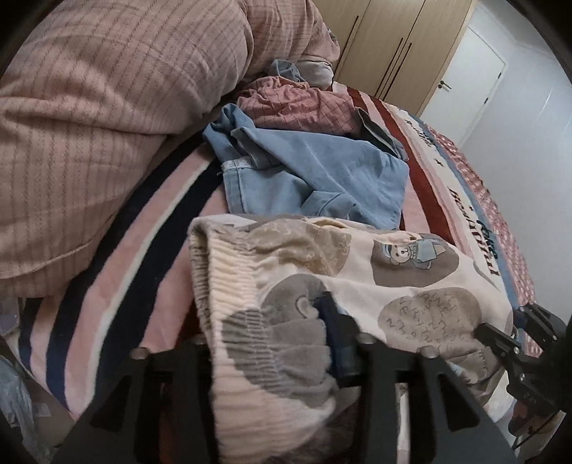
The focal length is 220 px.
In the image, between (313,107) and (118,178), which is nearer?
(118,178)

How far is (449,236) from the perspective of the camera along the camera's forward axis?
313mm

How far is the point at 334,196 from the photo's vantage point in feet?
0.630

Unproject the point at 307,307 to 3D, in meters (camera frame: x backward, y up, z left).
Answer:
(-0.097, -0.031, -0.011)

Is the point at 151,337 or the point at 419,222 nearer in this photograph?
the point at 151,337

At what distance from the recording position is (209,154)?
27.2 centimetres

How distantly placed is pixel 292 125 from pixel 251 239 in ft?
0.847

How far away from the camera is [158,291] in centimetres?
15.4

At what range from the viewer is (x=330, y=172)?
0.712ft

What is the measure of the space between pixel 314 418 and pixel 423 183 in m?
0.506

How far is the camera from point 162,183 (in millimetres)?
225

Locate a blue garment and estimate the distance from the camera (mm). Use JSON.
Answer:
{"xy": [322, 171], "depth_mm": 210}

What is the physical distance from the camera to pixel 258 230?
0.120 metres

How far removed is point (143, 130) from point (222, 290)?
172mm

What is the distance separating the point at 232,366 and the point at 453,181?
74.7 centimetres

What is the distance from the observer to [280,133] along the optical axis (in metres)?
0.230

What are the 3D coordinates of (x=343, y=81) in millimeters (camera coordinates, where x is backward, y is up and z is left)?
(-1483, 1375, -505)

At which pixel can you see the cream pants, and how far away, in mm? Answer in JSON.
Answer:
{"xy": [358, 278], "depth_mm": 147}

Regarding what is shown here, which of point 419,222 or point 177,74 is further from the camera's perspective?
point 419,222
